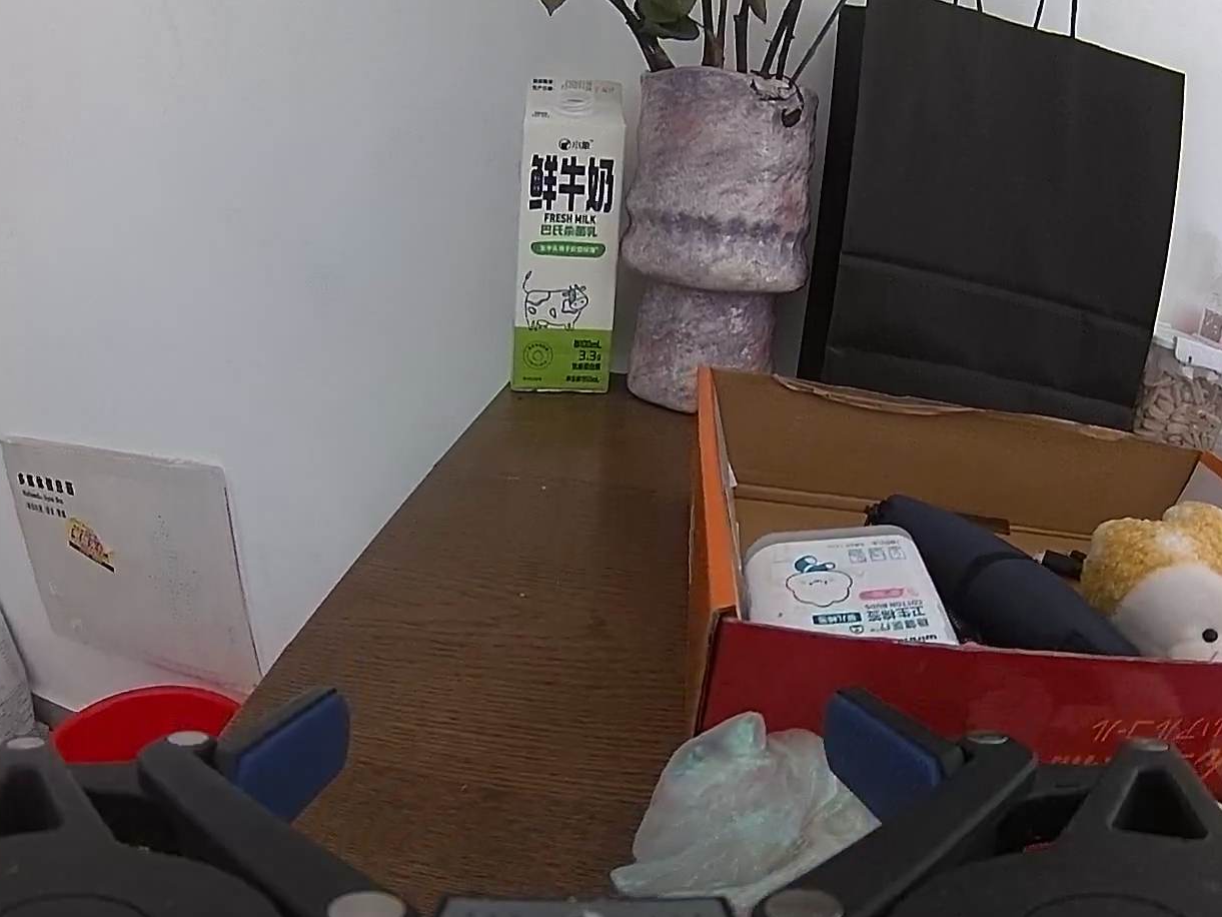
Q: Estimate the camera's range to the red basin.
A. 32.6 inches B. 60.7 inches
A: A
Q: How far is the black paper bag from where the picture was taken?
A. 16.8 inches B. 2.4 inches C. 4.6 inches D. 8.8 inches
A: A
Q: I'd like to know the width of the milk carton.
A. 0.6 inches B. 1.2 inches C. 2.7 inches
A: C
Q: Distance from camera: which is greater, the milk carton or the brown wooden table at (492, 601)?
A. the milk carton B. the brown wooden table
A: A
